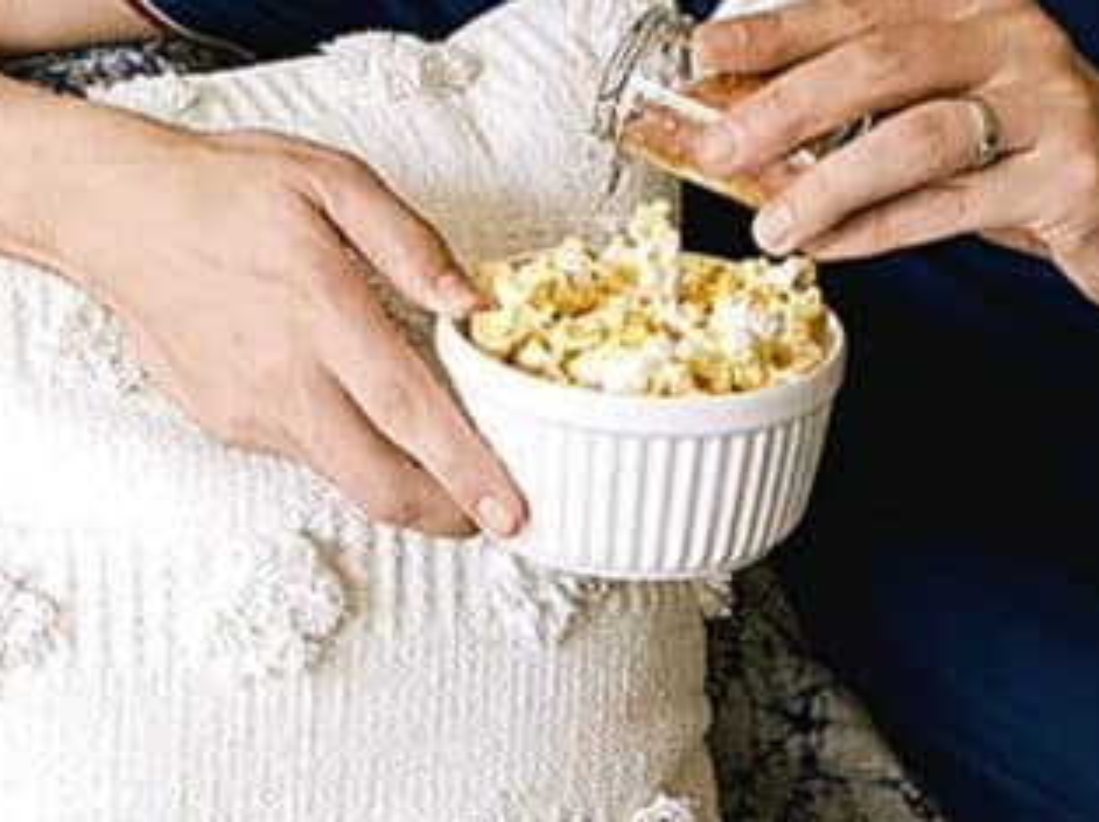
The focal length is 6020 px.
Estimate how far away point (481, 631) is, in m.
2.44
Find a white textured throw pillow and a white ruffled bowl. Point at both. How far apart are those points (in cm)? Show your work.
White textured throw pillow: pixel (113, 624), depth ≈ 240.8 cm
White ruffled bowl: pixel (652, 463), depth ≈ 219.9 cm
Offset across the image ≈ 21.9 cm
Depth offset = 240.8 - 219.9 = 20.9 cm
Distance = sqrt(offset across the image^2 + depth offset^2) = sqrt(21.9^2 + 20.9^2) = 30.3 cm
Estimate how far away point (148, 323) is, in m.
2.42
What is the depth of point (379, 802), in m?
2.43
